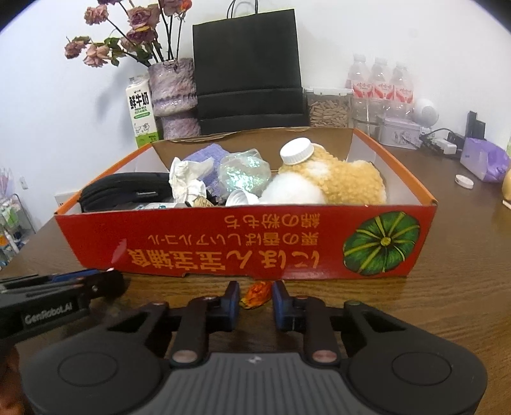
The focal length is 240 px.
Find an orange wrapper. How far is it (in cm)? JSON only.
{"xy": [258, 294], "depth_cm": 16.9}
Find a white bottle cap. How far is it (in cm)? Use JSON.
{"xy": [297, 150], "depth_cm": 19.3}
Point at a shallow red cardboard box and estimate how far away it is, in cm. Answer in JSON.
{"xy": [347, 241], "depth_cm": 15.0}
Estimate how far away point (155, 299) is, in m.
0.179
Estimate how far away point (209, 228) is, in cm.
15.6
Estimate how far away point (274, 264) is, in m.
0.172
